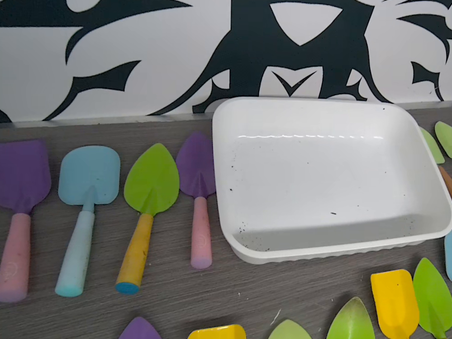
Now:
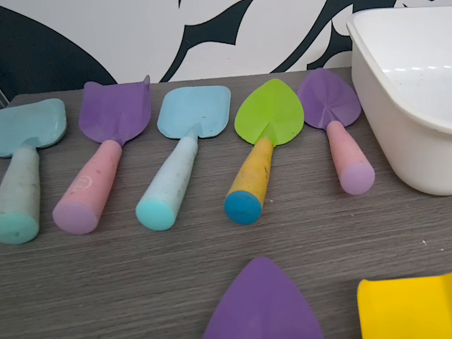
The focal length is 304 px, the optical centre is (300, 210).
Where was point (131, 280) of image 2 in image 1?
[56, 329]
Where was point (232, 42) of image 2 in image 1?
[121, 89]
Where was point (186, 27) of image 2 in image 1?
[75, 78]
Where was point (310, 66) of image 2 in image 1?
[195, 108]
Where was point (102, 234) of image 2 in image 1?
[29, 295]
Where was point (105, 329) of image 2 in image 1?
out of view
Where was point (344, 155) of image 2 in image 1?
[197, 241]
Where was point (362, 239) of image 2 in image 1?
[204, 292]
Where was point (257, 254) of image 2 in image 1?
[139, 306]
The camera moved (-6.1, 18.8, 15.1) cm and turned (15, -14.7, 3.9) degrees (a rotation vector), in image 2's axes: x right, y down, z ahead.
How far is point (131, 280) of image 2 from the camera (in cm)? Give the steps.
In image 1: (56, 329)
Lens distortion: small, but non-square pixels can throw off triangulation
Depth by eye ≈ 19.7 cm
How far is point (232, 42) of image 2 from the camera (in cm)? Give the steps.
In image 1: (121, 89)
Lens distortion: small, but non-square pixels can throw off triangulation
Depth by eye ≈ 41.1 cm
